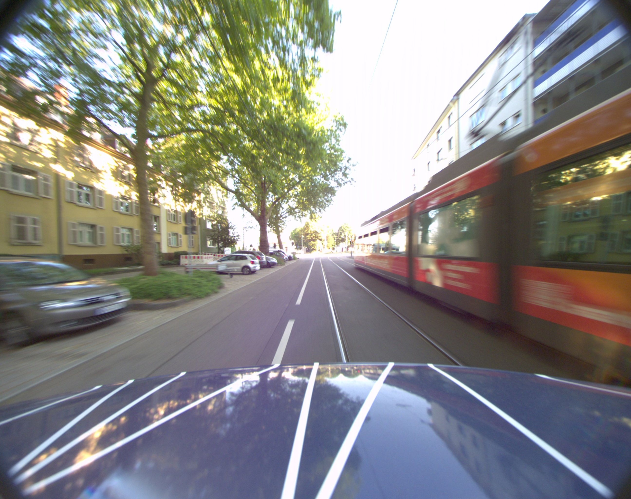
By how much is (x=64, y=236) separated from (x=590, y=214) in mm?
24175

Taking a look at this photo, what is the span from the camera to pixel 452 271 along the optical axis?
4567mm

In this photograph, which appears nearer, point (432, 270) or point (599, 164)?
point (599, 164)

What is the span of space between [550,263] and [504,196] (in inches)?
45.2

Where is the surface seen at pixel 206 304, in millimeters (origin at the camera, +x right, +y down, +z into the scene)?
(-3688, 1761, 7397)

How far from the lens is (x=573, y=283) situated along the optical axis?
242 cm

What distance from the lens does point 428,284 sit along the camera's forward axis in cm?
562

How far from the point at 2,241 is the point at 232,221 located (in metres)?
21.6

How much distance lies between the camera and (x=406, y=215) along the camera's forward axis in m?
7.01

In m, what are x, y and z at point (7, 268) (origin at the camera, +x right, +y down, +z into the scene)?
(-6.23, 0.34, 4.47)

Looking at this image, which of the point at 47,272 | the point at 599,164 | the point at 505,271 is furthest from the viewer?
the point at 47,272

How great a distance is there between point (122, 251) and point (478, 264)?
25.7 m

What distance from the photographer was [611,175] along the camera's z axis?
3.74 m

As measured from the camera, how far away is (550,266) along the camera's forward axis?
2645mm

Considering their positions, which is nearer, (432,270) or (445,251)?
(445,251)

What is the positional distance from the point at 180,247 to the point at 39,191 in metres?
14.3

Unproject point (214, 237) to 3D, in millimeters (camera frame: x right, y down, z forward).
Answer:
(-16641, -2403, 36072)

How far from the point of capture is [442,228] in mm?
4958

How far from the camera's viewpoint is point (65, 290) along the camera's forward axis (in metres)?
4.68

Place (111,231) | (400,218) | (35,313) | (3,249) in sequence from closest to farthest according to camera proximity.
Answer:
(35,313) < (400,218) < (3,249) < (111,231)

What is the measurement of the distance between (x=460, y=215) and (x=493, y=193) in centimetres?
97

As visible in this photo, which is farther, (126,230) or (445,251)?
(126,230)

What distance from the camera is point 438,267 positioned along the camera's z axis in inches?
202
